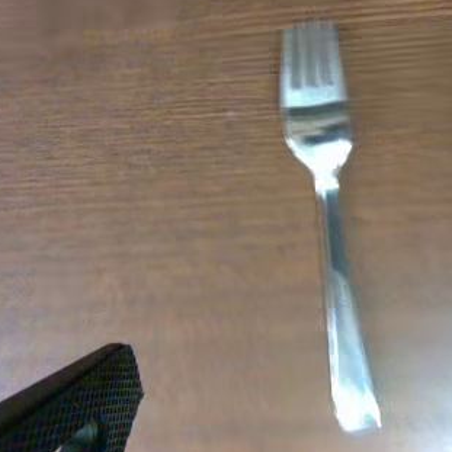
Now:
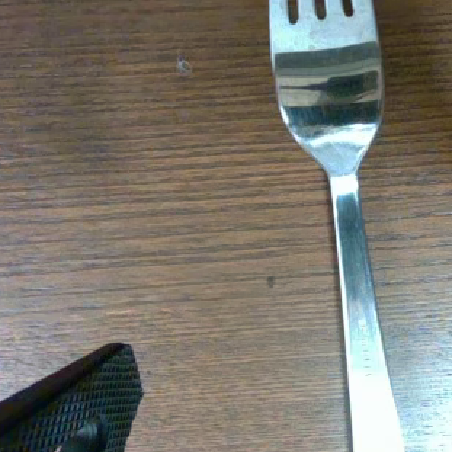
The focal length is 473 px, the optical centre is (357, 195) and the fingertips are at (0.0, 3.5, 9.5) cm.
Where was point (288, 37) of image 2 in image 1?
[293, 97]
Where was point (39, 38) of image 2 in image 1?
[148, 99]
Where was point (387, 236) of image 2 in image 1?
[355, 220]
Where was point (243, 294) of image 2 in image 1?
[262, 258]
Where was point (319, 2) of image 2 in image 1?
[312, 77]
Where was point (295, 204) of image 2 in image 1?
[297, 199]
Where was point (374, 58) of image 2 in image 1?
[344, 108]
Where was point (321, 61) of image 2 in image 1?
[313, 110]
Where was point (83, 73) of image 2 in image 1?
[171, 119]
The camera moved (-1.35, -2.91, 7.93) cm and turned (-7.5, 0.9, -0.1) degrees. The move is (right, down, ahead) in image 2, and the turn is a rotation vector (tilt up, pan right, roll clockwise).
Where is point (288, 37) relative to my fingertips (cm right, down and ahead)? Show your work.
Match in image 1: (293, 97)
Lens distortion: small
Without the rotation = (293, 97) rotated by (7.5, -0.9, 0.1) degrees = (283, 30)
Parallax in y = 30 - 37 = -7 px, too small to triangulate
Depth ≈ 11.5 cm
Right of the camera = (x - centre x) * depth / focal length = (288 - 357) * 11.5 / 473 = -1.7 cm
Down from the camera = (y - centre y) * depth / focal length = (37 - 195) * 11.5 / 473 = -3.8 cm
From the fingertips = (right, down, depth) - fingertips = (-1.7, -3.8, 11.5) - (0.0, 3.5, 9.5) = (-1.7, -7.3, 2.0) cm
Between the fingers? no
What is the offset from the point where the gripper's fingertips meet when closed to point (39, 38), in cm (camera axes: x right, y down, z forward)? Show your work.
Match in image 1: (148, 99)
Lens distortion: small
Without the rotation = (148, 99) rotated by (7.5, -0.9, 0.1) degrees = (131, 31)
Parallax in x = 131 - 39 = 92 px
Pixels from centre = 131 - 357 = -226 px
Depth = (focal length * move right - pixels from centre * move ahead) / parallax = (473 * (-1.35) - (-226) * 7.93) / 92 = (-638.55 - (-1792.18)) / 92 = 1153.63 / 92 = 12.5 cm
Right of the camera = (x - centre x) * depth / focal length = (39 - 357) * 12.5 / 473 = -8.4 cm
Down from the camera = (y - centre y) * depth / focal length = (38 - 195) * 12.5 / 473 = -4.1 cm
From the fingertips = (right, down, depth) - fingertips = (-8.4, -4.1, 12.5) - (0.0, 3.5, 9.5) = (-8.4, -7.6, 3.0) cm
Between the fingers? no
